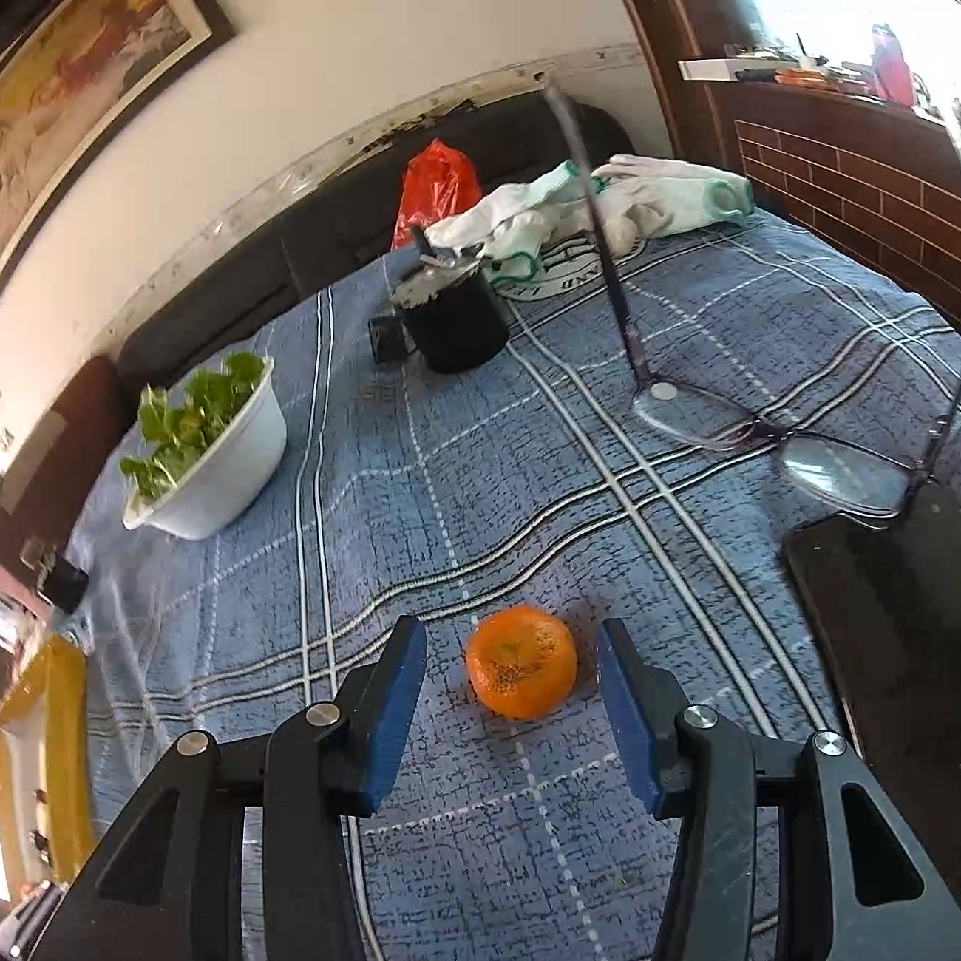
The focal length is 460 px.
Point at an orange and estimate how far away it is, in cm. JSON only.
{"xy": [520, 655], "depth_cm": 12.4}
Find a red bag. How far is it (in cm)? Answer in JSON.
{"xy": [441, 185], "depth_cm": 68.6}
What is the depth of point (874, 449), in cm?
13.2
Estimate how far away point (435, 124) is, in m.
1.00
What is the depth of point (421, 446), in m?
0.23
